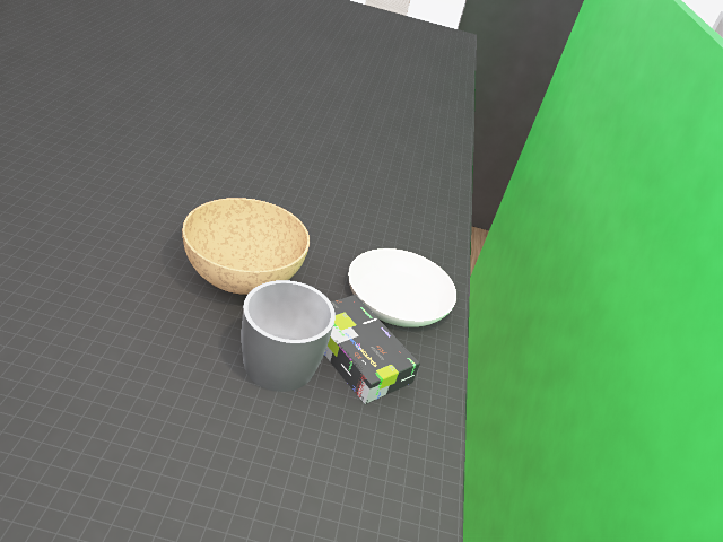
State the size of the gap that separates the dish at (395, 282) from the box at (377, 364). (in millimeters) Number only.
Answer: 6
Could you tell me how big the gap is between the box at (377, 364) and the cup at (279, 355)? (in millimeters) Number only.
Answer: 7
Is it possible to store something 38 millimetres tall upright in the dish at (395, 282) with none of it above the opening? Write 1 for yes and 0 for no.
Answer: 0
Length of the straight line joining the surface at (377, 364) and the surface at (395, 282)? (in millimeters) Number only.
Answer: 174
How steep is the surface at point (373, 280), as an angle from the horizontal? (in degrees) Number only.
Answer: 0
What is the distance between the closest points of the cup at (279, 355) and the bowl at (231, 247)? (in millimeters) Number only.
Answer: 24
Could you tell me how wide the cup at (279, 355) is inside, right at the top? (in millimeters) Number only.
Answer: 78
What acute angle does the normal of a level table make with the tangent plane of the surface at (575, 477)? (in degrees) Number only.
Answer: 0
